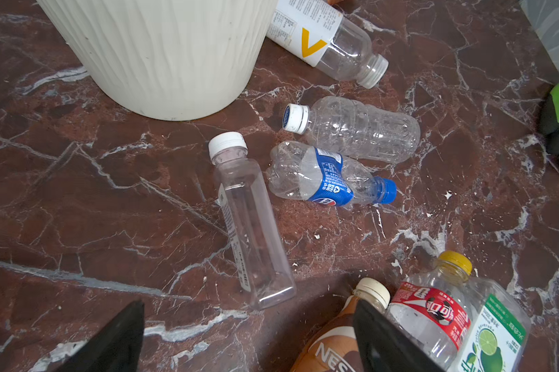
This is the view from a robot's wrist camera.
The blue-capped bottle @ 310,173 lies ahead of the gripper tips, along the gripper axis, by 161mm.
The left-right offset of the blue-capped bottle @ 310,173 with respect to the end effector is 68mm to the right.
